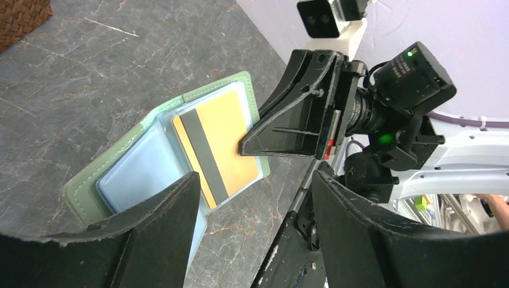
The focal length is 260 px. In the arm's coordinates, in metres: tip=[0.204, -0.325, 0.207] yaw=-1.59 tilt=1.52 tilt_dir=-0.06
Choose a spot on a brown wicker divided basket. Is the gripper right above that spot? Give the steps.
Brown wicker divided basket: at (23, 13)
Spot straight below the gripper: (142, 246)
Gap right in the picture: about -0.182 m
Gap up in the picture: about 0.187 m
Picture right, in the arm's axes = (cos(yaw), sin(yaw)) = (cos(-1.59), sin(-1.59)) = (-0.019, -1.000)
Picture up, in the arm's axes = (-sin(yaw), cos(yaw)) = (1.000, -0.019)
Move = gap right * picture right + gap up * picture up = -0.182 * (-0.019, -1.000) + 0.187 * (1.000, -0.019) = (0.190, 0.178) m
Goal = tip + move = (0.204, -0.325) + (0.190, 0.178) = (0.394, -0.147) m
Distance to move = sqrt(0.190^2 + 0.178^2) = 0.260 m
Lined up (within 0.02 m)? 0.260 >= 0.02, so no
